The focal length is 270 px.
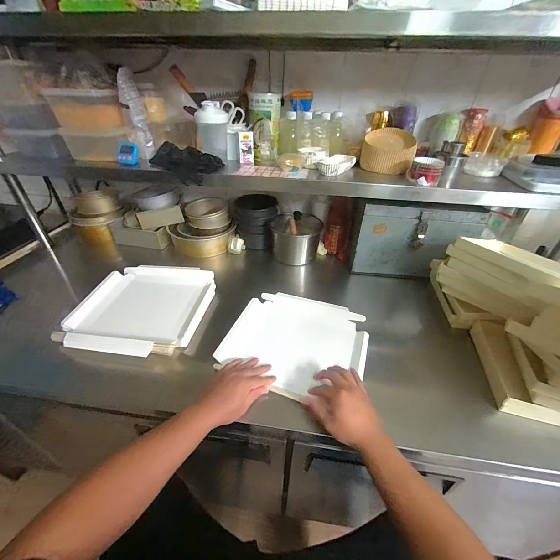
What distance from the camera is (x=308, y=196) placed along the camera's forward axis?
1014 mm

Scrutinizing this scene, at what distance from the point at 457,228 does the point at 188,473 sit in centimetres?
121.4

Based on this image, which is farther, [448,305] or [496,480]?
[496,480]

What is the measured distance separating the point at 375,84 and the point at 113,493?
3.904ft

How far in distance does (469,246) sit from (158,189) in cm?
97.0

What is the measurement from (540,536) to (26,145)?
2.33 meters

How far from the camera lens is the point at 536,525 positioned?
3.304 ft

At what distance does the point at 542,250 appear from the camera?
2.844 ft

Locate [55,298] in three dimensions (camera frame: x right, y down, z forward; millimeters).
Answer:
(-907, 75, 1072)

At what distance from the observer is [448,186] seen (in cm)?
80.3

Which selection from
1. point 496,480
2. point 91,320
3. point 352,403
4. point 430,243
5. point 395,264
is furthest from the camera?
point 496,480

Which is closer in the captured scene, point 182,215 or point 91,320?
point 91,320

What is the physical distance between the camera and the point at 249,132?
2.653 ft

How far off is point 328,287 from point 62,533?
992mm

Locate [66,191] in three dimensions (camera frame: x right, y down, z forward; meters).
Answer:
(-0.938, -0.389, 1.165)

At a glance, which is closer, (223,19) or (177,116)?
(223,19)

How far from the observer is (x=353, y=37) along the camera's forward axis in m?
0.79

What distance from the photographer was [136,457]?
39.2cm

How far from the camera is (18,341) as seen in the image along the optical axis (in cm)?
98.0

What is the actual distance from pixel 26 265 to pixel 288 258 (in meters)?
0.99

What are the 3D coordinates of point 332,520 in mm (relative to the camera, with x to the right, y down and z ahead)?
(190, 864, 955)

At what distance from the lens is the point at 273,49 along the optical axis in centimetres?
79.2

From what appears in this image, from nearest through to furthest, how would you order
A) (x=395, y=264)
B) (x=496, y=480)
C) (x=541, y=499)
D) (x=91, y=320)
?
(x=91, y=320)
(x=395, y=264)
(x=541, y=499)
(x=496, y=480)
